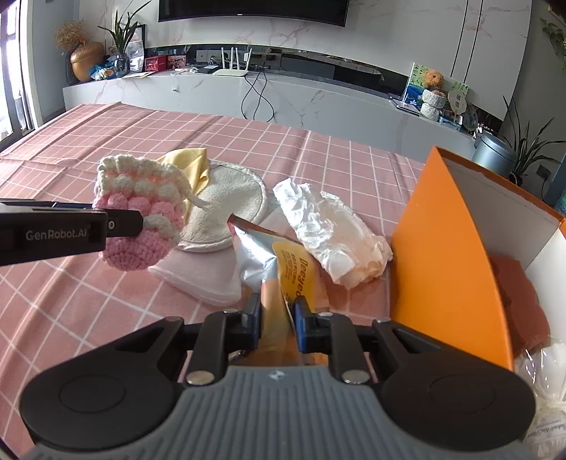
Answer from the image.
Assess if the spot at (460, 318) is at a larger distance from the camera than the spot at (216, 182). Answer yes or no.
Answer:
No
Give a pixel on the yellow cloth, and its distance along the optical axis in m.
Answer:
(191, 163), 0.286 m
Give the depth of the pouch at pixel (139, 252) relative to the camera. Answer in a sentence.
Answer:
The range from the camera to the pouch at pixel (139, 252) is 0.166 m.
Where in the image do you see an orange box, and how far from the camera (in m)?
Answer:
(446, 241), 0.142 m
Do you have the crumpled white wrapper in sight? Answer yes or no.
Answer:
Yes
Tell me which of the spot at (267, 141) and the spot at (416, 35) sits nearer to the lens. Answer in a sentence.
Answer:
Looking at the spot at (267, 141) and the spot at (416, 35), what sits nearer the lens is the spot at (267, 141).
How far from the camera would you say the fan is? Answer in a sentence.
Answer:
I don't see a fan.
